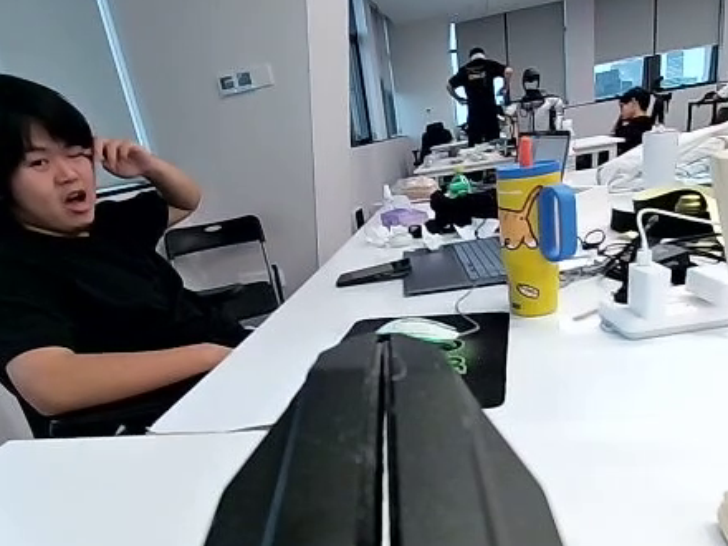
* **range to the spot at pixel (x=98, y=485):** 18.2 inches
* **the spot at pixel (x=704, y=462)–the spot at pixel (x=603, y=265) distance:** 20.5 inches
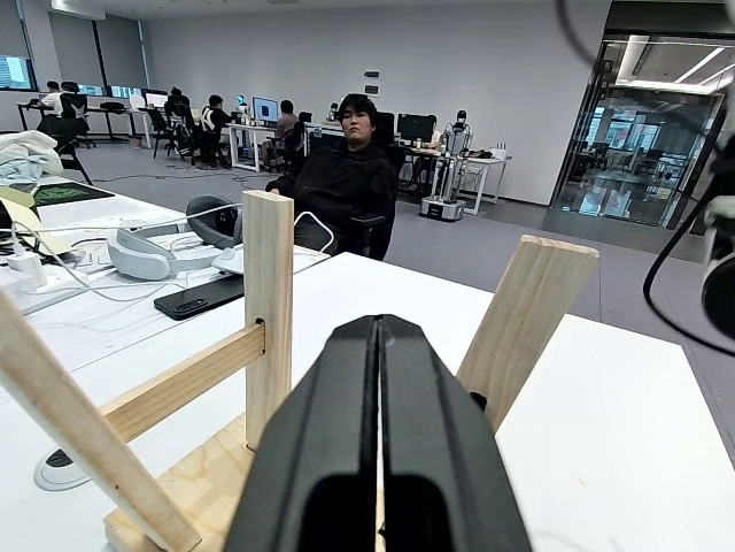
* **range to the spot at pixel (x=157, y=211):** 39.8 inches
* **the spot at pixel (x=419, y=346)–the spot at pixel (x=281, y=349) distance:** 6.7 inches
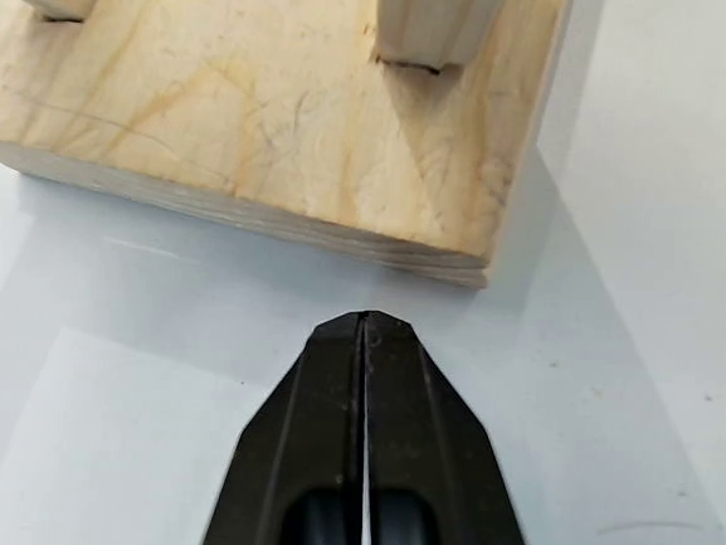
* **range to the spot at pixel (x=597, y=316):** 3.4 inches
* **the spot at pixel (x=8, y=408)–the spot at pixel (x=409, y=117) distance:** 5.2 inches
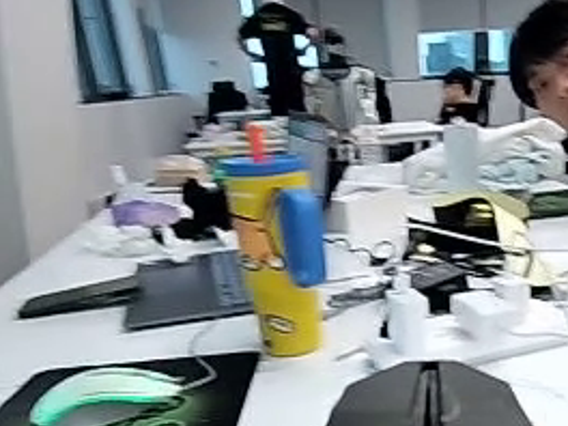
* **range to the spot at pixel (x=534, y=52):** 44.0 inches
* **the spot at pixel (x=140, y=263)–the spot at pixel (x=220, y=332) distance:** 16.5 inches
